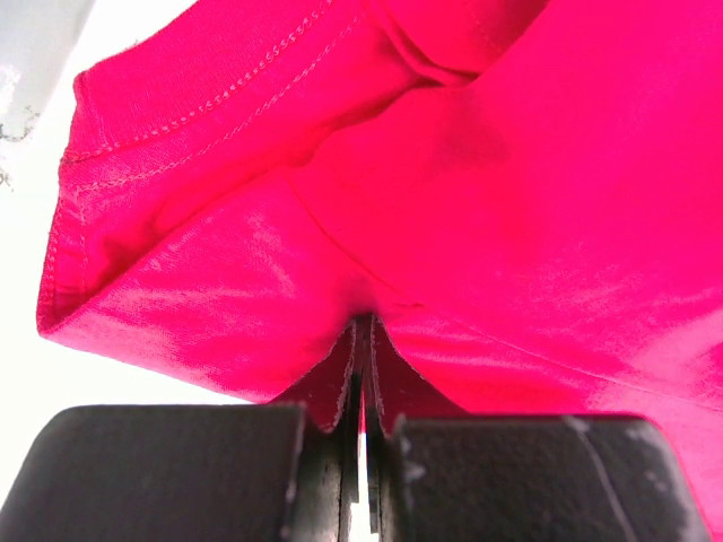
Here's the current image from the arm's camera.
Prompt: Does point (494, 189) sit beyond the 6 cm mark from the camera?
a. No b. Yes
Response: b

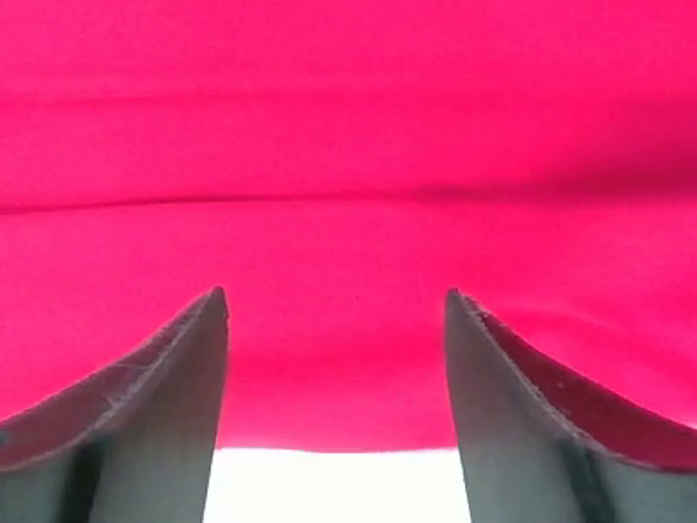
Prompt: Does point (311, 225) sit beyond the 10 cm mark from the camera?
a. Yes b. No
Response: a

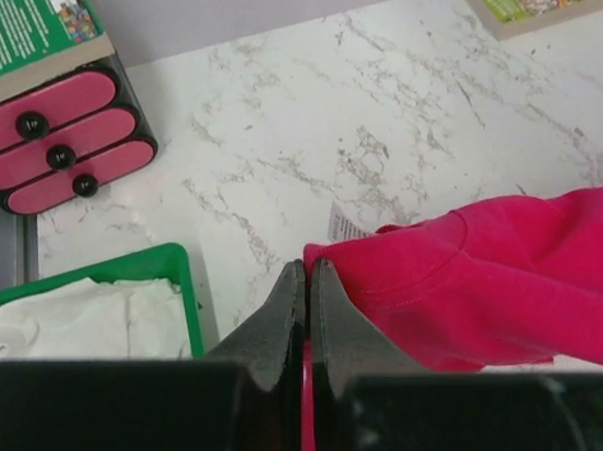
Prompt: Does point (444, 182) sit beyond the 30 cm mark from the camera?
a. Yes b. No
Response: a

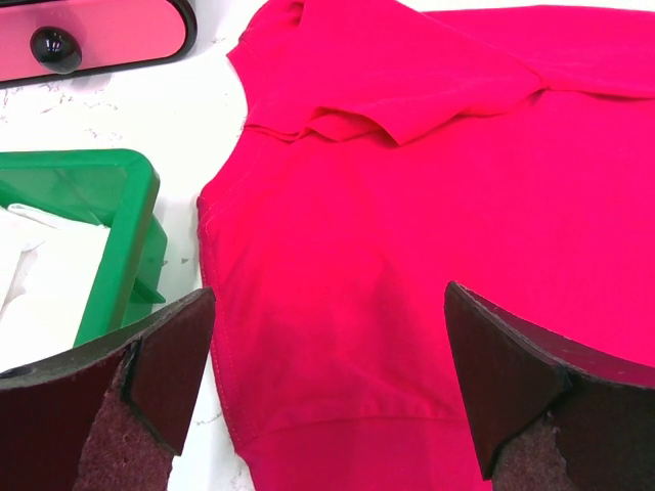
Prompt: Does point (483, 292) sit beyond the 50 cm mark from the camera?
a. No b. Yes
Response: a

